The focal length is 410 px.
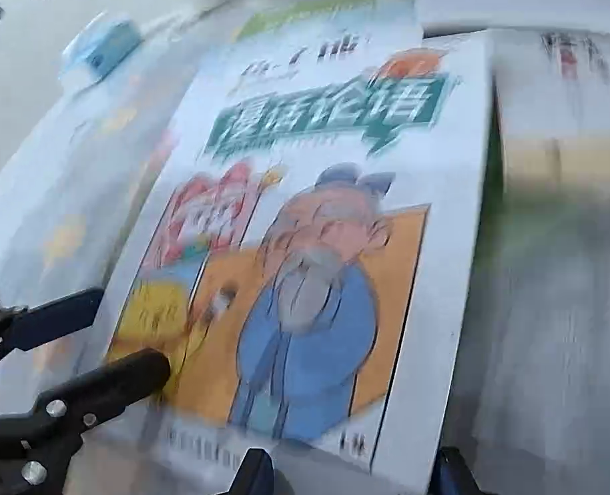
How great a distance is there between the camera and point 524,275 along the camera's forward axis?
13.3cm

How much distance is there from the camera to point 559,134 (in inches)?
5.69

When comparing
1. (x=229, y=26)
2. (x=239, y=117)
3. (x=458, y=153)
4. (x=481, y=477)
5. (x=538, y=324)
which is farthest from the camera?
(x=229, y=26)

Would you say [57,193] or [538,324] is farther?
[57,193]

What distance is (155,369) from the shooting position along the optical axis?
0.147 metres

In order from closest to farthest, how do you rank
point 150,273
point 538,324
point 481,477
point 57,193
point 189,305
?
point 481,477 < point 538,324 < point 189,305 < point 150,273 < point 57,193

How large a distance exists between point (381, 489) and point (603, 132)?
16.5 cm

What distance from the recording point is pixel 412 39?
215 millimetres

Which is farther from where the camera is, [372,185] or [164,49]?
[164,49]

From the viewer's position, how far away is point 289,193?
17.3 cm

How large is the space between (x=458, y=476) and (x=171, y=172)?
0.696ft

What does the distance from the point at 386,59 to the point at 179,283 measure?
0.151 metres

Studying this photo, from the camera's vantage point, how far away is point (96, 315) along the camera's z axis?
0.200 m

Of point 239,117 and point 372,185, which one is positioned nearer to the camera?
point 372,185

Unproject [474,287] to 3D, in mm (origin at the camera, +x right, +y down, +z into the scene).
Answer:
(60, 12, 137)

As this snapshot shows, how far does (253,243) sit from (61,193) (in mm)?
251

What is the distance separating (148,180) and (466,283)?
0.724 feet

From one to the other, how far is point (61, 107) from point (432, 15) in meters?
0.620

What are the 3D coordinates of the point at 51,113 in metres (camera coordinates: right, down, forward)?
(-0.448, -0.271, 0.611)

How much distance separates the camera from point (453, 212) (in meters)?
0.131

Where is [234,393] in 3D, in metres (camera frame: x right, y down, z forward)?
(-0.026, 0.050, 0.137)

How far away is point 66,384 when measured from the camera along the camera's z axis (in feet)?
0.385

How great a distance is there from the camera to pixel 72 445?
96mm
